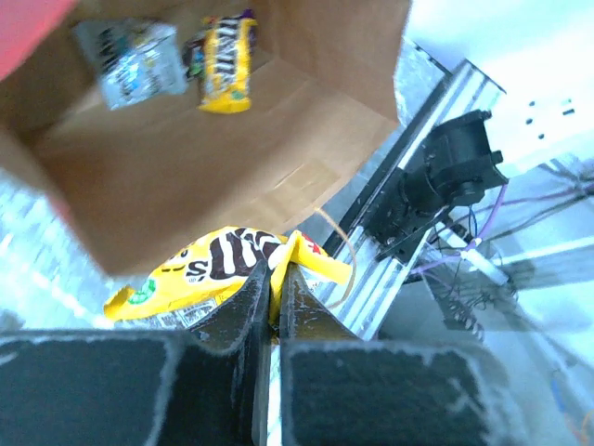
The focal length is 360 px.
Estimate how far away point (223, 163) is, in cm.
38.7
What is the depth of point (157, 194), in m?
0.345
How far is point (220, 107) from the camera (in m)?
0.427
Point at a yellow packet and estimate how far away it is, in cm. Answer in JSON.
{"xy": [229, 37], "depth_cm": 42.4}
